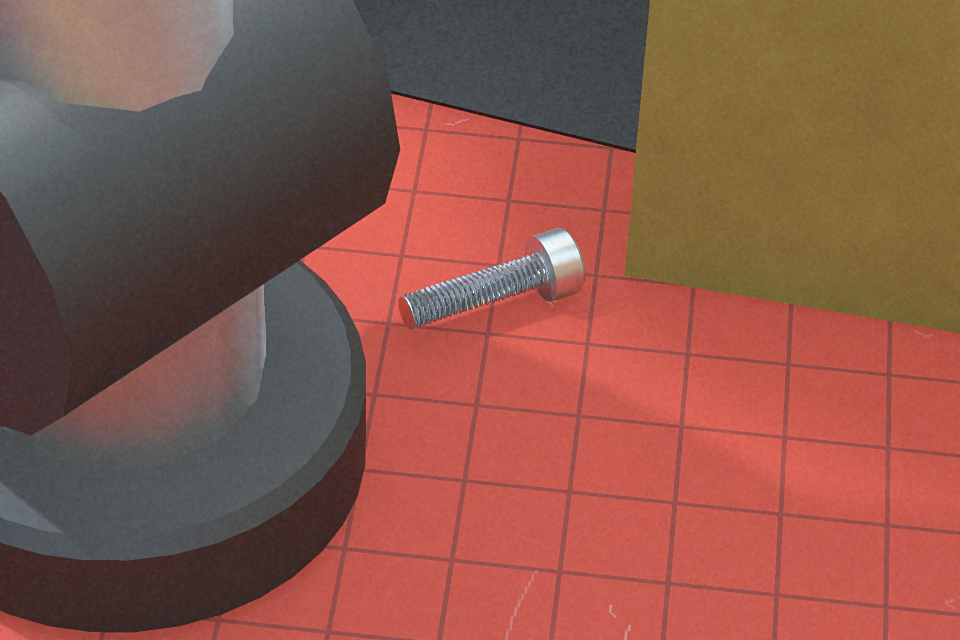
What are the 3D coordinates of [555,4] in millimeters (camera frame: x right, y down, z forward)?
(23, -98, 886)

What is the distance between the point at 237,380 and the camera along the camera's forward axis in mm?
699

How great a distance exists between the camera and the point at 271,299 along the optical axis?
29.10 inches

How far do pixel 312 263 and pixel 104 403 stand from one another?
0.134 meters

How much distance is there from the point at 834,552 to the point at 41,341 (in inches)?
8.69

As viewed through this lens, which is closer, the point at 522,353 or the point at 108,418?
the point at 108,418

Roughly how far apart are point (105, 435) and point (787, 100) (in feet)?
0.653

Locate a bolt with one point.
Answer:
(536, 270)

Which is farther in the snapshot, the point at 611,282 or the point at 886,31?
the point at 611,282

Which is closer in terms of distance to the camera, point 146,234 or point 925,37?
point 146,234

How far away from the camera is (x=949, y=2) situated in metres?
0.711

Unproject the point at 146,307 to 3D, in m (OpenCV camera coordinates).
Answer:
(-0.074, -0.003, 0.632)

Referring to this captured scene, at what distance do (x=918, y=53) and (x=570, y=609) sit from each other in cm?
16.6

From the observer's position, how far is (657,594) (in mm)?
718

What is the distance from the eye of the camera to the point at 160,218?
0.626 meters

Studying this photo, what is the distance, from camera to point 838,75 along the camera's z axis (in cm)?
73.4

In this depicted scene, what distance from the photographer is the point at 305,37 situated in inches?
25.60

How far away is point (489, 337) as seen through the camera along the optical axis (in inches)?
30.77
